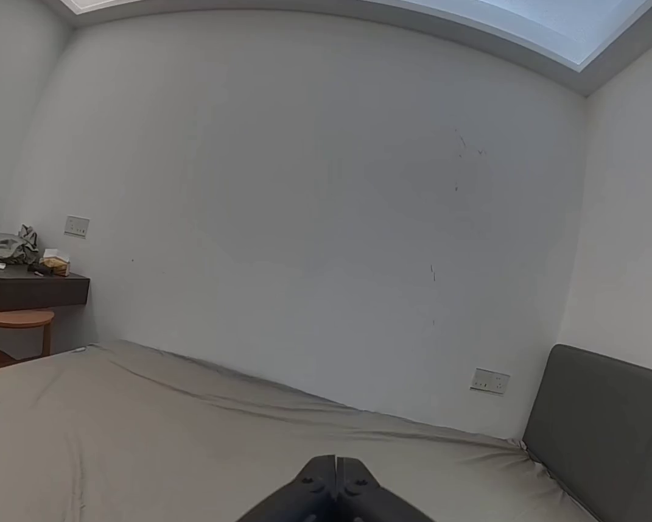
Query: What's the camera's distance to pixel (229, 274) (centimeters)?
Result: Approximately 148.1 cm
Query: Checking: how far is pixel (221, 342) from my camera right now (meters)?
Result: Approximately 1.459 m
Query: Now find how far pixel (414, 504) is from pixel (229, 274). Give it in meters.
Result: Approximately 1.152 m
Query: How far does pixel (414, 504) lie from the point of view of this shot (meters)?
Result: Approximately 0.719 m
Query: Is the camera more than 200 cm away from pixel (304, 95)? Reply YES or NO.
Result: NO
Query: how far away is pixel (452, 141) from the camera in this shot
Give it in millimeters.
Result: Approximately 1478 mm
